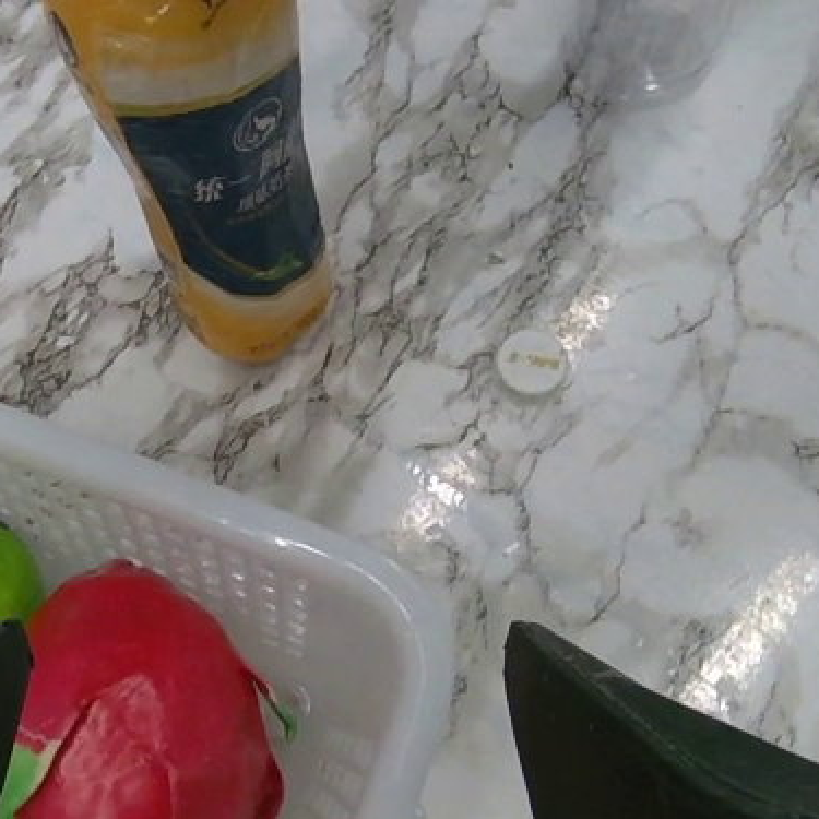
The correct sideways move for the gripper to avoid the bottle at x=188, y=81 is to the right.
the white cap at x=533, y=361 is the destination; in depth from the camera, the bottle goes farther
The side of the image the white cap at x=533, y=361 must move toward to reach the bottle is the left.
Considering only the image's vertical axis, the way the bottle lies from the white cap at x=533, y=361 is up.
